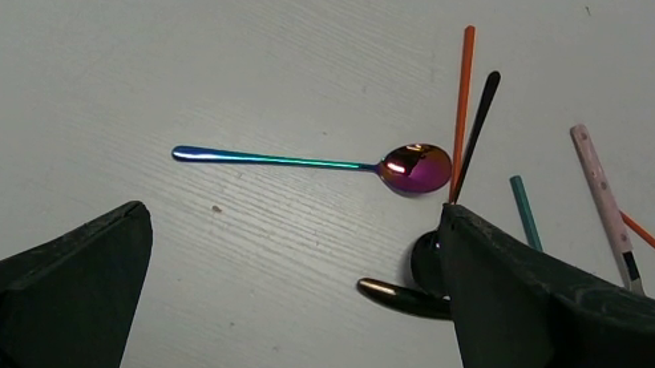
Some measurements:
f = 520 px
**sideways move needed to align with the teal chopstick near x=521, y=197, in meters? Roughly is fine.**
Right: 0.18 meters

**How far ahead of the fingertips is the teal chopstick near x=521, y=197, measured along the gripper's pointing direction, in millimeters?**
167 millimeters

